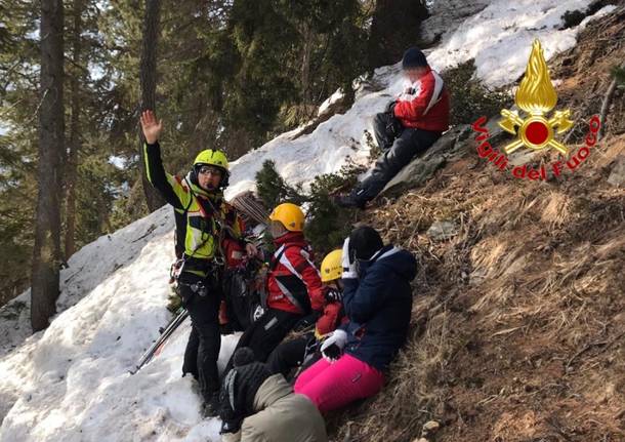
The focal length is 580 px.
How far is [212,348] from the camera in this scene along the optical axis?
618 cm

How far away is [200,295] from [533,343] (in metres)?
3.43

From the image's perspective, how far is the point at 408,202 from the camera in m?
7.25

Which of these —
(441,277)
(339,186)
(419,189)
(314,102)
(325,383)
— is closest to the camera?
(325,383)

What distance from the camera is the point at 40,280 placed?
1332cm

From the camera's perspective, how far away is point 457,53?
1142 centimetres

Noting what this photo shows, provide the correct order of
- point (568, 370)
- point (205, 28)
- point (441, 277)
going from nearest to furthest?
point (568, 370), point (441, 277), point (205, 28)

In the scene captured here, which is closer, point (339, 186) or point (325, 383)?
point (325, 383)

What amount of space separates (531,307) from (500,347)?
1.51ft

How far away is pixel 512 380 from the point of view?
13.5 ft

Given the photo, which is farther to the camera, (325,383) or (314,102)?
(314,102)

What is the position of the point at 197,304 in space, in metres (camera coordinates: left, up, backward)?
(1.24, -0.89, -6.28)

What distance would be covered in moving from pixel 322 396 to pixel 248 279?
85.1 inches

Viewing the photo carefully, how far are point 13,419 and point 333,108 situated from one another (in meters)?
8.47

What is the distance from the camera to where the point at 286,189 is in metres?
8.62

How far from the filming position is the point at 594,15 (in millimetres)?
9297

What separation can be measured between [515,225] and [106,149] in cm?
1711

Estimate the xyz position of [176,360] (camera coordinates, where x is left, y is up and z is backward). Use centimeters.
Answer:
(169, -174, -727)

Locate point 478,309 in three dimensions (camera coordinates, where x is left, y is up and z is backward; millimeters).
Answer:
(-1435, -760, -5031)

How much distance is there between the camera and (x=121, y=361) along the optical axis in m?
8.54

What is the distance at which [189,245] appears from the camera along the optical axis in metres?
6.30

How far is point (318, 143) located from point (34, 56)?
10350 mm

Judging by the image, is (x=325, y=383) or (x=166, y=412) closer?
(x=325, y=383)
